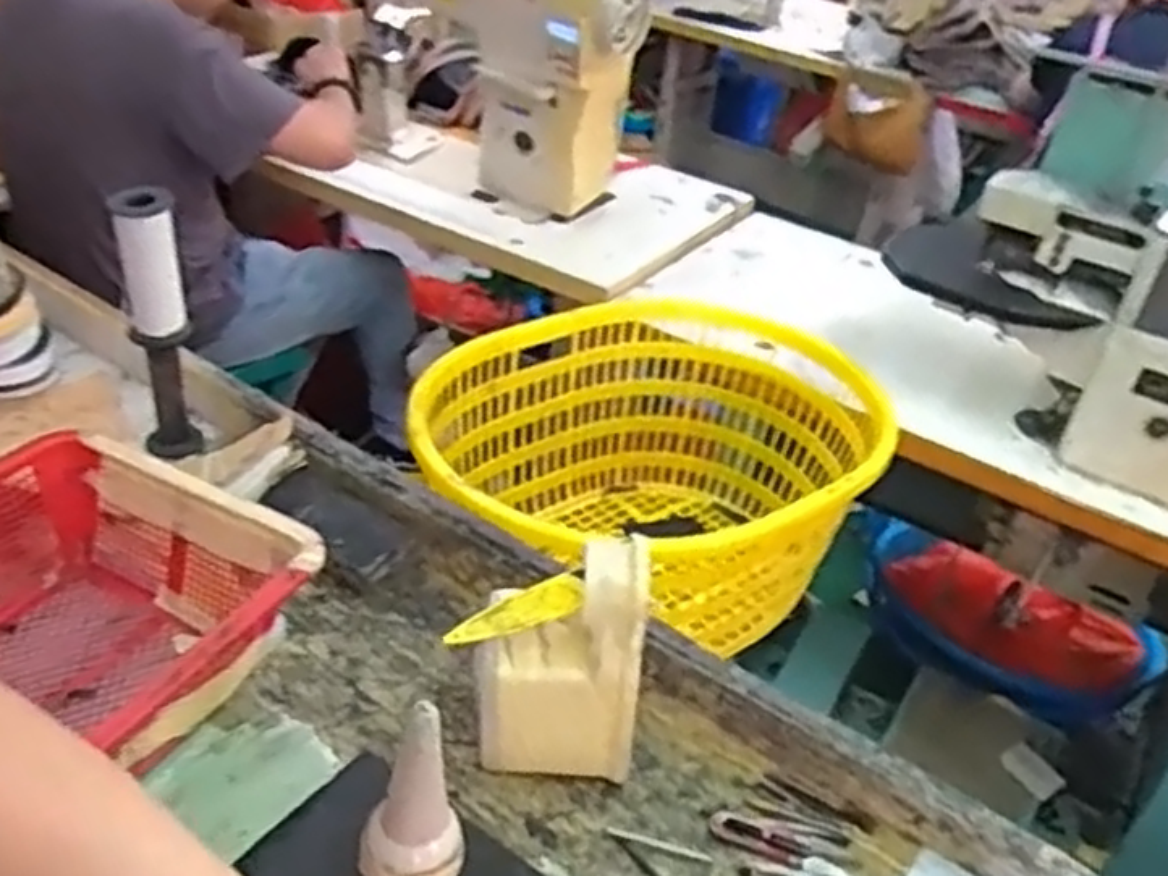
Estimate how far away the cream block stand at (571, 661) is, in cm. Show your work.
Edge pixels: (598, 537), (598, 779)
Actual size ≈ 19.2 cm
Apparent size = 779 - 537 = 242 px
Focal length ≈ 1070 px
Distance = focal length × actual size / apparent size = 1070 × 19.2 / 242 = 84.9 cm
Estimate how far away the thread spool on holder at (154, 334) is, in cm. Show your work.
Edge pixels: (137, 188), (180, 459)
Actual size ≈ 28.9 cm
Apparent size = √((180 - 137)² + (459 - 188)²) = 274 px
Distance = focal length × actual size / apparent size = 1070 × 28.9 / 274 = 112.9 cm
